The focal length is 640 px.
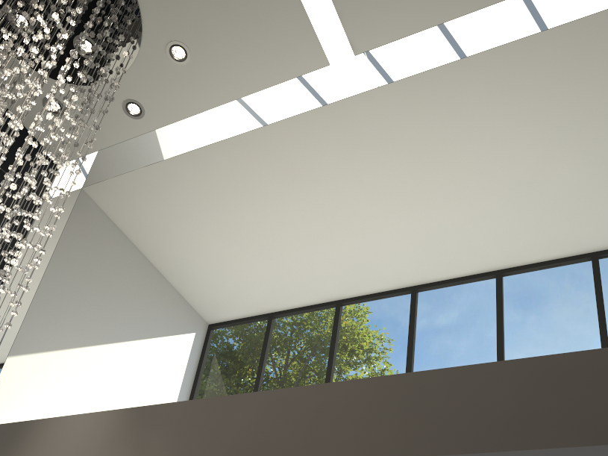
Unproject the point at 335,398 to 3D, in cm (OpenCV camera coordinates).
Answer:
(17, 92, 343)

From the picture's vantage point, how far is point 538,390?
9.70 feet

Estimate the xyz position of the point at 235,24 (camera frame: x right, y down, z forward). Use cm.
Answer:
(-50, -142, 514)

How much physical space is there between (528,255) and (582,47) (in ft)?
6.82

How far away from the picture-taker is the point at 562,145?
5.45 m

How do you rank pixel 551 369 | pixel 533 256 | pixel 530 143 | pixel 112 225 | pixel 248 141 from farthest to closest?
pixel 112 225
pixel 533 256
pixel 248 141
pixel 530 143
pixel 551 369

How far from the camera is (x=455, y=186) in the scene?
5884 millimetres

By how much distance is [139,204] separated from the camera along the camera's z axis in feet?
21.6

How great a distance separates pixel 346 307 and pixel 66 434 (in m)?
3.66

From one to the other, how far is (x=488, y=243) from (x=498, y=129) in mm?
1274

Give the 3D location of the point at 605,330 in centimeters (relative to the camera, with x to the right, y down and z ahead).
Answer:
(261, 87, 556)

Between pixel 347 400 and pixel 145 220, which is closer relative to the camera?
pixel 347 400

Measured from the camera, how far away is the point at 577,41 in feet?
16.0

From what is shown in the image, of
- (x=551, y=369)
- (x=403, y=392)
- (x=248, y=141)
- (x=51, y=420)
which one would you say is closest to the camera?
(x=551, y=369)

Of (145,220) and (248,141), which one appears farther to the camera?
(145,220)

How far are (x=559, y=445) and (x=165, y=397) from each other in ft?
16.3

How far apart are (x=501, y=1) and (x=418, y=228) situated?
2.12 m

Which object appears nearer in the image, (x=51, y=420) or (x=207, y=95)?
(x=51, y=420)

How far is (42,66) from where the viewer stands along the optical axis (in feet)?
16.3

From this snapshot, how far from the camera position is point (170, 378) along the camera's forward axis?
698 cm

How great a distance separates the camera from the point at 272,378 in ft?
22.6

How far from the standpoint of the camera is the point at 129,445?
152 inches

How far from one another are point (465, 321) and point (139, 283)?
11.2 feet
